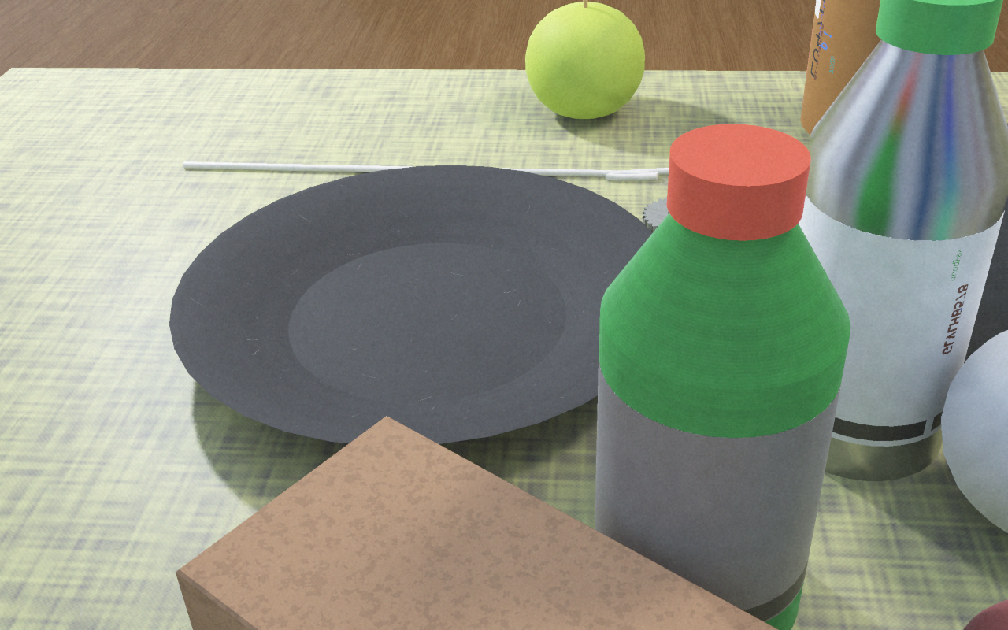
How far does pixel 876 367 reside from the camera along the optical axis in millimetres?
318

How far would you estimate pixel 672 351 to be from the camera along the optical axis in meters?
0.24

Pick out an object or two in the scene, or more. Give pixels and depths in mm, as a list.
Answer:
- plate [407,303]: 428 mm

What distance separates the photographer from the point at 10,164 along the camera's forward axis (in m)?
0.55

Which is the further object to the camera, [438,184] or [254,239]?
[438,184]

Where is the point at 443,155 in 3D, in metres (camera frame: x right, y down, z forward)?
(-0.031, -0.081, 0.545)

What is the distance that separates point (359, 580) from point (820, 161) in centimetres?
17.0

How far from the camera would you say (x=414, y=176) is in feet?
1.59

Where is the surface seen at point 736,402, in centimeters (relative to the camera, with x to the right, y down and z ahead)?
(5.1, 1.9, 23.4)

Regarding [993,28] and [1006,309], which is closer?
[993,28]

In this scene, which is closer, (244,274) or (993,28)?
(993,28)

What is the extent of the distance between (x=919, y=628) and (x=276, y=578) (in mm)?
175

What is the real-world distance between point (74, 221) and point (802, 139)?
36.0cm

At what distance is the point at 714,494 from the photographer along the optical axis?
0.25 metres

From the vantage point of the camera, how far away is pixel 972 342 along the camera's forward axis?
380 mm

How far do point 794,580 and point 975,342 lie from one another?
149 millimetres

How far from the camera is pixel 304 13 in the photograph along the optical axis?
115.36 inches

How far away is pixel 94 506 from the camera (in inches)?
13.59
